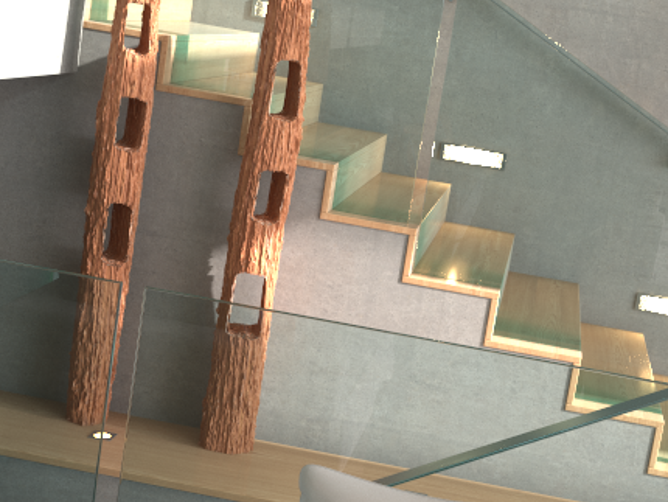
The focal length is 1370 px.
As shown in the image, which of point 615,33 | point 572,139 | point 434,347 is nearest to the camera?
point 434,347

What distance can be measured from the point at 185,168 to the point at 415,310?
95 centimetres

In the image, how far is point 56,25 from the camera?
4636mm

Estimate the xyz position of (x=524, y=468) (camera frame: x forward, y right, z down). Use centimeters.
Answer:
(277, 39, 44)

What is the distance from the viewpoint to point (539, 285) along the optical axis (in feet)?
15.9

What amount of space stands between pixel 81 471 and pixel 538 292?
90.9 inches

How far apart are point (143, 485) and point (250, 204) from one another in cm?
187

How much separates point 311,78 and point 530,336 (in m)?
1.20

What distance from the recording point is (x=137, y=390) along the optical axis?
288 centimetres

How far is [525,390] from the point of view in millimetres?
2744

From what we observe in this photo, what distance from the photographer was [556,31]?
5.98 meters

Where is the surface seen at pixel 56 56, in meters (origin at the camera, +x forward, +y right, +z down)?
(4.69, -0.93, -0.65)

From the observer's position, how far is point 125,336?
5.04 meters

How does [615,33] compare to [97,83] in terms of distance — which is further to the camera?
[615,33]

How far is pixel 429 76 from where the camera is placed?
4.79 m

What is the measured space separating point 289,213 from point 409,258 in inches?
17.8

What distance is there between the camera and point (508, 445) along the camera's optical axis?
2.77 metres

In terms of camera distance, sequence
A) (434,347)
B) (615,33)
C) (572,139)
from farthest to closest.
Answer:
(615,33)
(572,139)
(434,347)

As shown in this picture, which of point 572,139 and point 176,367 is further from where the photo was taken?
point 572,139

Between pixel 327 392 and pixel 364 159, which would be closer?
pixel 327 392

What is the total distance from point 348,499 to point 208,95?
113 inches

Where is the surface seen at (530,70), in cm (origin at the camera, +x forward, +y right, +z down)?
(473, 68, -63)

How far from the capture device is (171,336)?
285 cm
